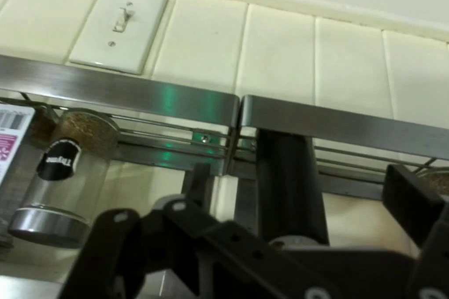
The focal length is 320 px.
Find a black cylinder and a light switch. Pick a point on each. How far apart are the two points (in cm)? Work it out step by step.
Black cylinder: pixel (290, 194), depth ≈ 18.0 cm
Light switch: pixel (113, 42), depth ≈ 32.3 cm
Offset across the image ≈ 19.9 cm
Depth offset = 32.3 - 18.0 = 14.3 cm
Distance = √(offset across the image² + depth offset²) = √(19.9² + 14.3²) = 24.5 cm
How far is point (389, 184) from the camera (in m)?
0.15
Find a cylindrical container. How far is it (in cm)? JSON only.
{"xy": [50, 222], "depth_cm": 18.9}
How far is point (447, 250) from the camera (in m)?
0.09
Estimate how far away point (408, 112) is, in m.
0.34
